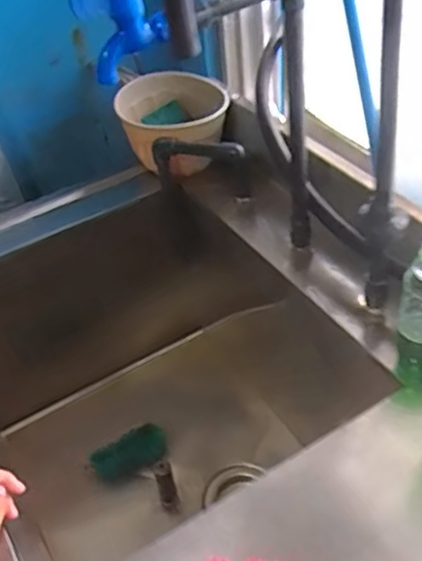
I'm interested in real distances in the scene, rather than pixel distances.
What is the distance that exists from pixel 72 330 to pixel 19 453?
0.236m

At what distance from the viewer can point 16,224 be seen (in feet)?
3.190

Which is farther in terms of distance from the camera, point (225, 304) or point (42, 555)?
point (225, 304)

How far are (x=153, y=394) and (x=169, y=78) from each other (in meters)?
0.557

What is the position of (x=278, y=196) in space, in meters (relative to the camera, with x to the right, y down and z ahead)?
(0.108, -0.135, 1.012)

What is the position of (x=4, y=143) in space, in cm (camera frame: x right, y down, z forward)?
(-34.0, -22.7, 106.9)

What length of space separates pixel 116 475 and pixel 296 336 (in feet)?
1.361

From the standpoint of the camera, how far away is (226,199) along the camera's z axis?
103.3cm

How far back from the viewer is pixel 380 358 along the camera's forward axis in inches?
30.82

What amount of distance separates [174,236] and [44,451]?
43.3 centimetres

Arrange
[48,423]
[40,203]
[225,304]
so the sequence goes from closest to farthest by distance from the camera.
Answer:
[40,203], [48,423], [225,304]

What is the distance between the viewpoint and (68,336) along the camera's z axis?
120.6 centimetres

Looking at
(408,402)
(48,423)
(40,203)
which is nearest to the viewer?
(408,402)

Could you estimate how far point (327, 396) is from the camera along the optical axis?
45.75 inches

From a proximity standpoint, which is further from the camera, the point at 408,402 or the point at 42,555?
the point at 42,555

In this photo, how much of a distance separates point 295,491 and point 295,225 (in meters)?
0.357

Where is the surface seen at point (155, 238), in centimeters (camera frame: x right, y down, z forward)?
(-9.3, -7.1, 108.6)

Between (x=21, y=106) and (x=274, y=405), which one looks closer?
(x=21, y=106)

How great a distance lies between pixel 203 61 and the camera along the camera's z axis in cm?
106.7

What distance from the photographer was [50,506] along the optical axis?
40.16 inches

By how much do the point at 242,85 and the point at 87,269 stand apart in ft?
1.363

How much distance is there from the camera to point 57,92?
3.543 feet

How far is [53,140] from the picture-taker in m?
1.119
